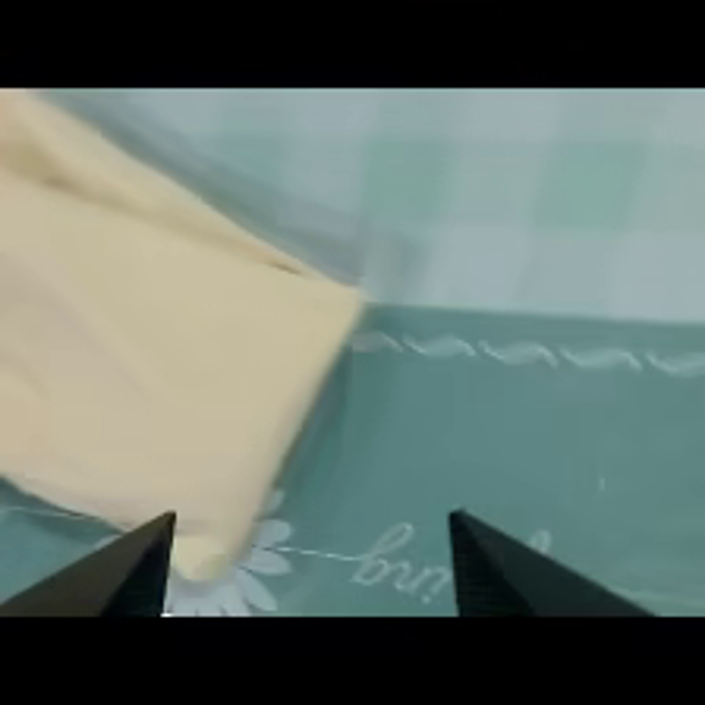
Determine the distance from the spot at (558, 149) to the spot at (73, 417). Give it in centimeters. approximately 27cm
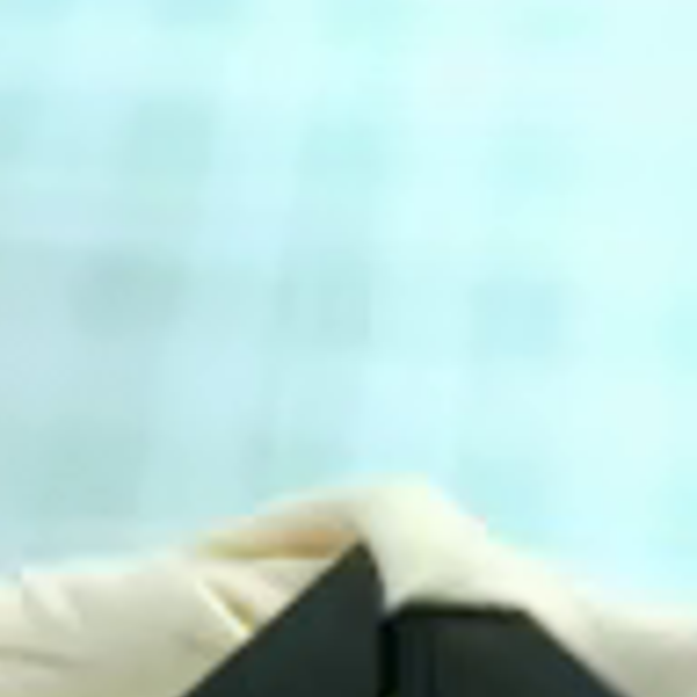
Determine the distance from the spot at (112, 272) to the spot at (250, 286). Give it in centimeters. approximately 6cm
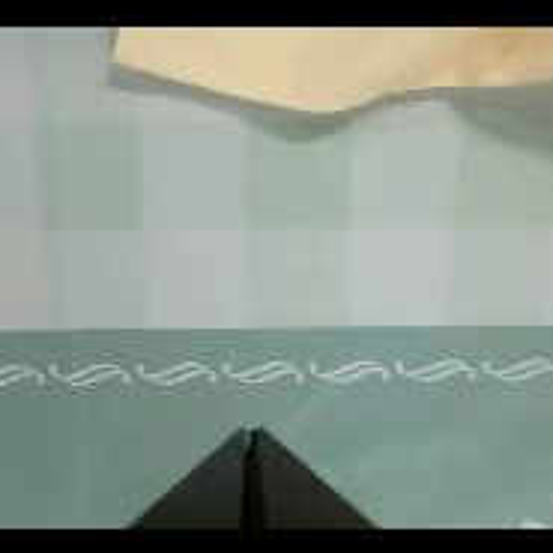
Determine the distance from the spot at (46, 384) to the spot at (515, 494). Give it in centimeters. approximately 21cm
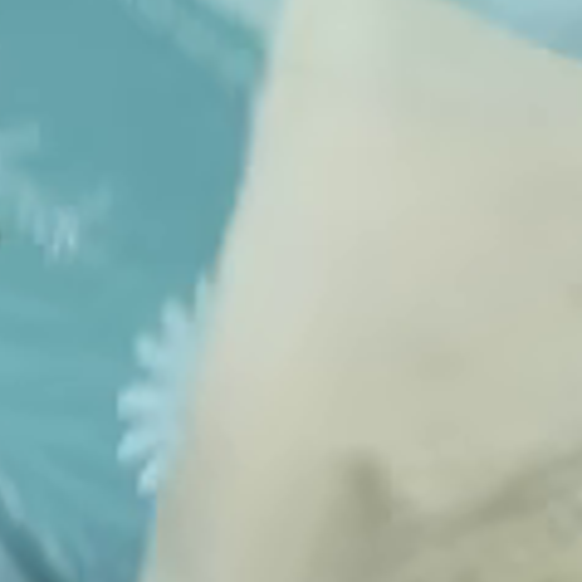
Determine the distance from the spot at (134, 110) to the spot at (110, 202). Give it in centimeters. approximately 5cm
